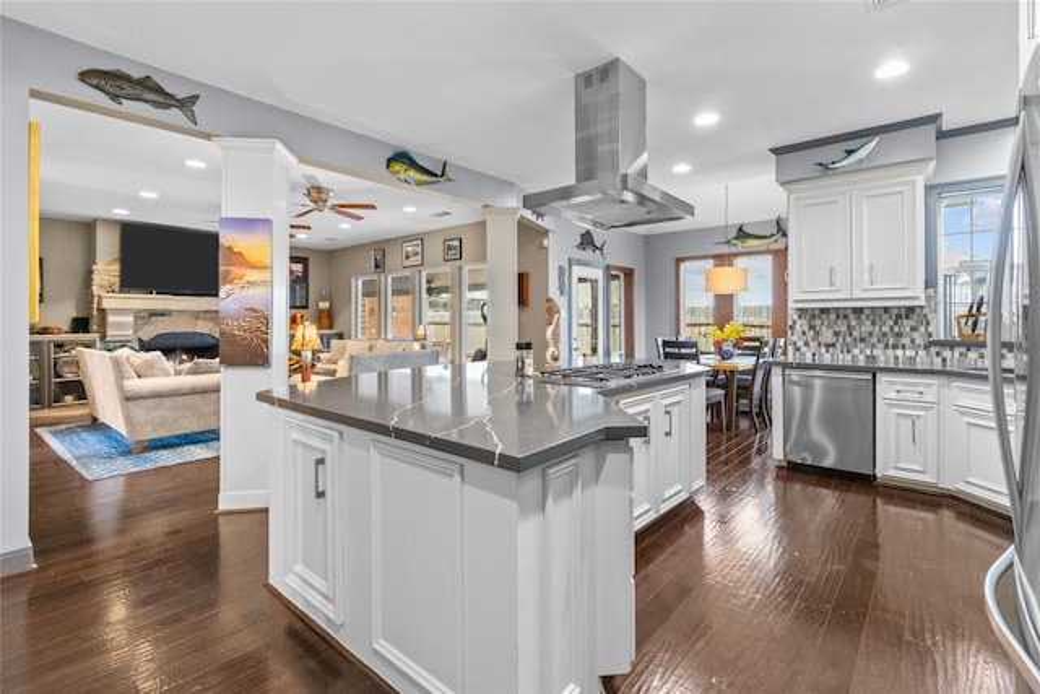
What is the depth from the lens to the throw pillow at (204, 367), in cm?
502.7
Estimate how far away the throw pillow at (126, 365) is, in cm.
441.0
